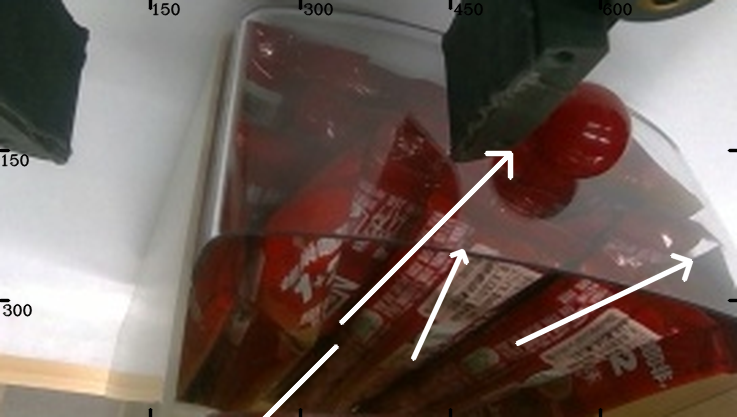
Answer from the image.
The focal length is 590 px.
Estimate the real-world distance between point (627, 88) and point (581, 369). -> Approximately 82 mm.
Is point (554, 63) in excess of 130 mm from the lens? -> Nope.
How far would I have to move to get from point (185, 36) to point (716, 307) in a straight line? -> Approximately 133 mm.
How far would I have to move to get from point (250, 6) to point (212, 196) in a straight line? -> Approximately 68 mm.
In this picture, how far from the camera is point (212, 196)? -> Approximately 99 mm.
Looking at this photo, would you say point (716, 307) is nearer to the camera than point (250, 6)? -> Yep.
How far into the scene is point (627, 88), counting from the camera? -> Approximately 177 mm.
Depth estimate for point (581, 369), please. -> Approximately 154 mm.
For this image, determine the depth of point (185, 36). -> Approximately 150 mm.
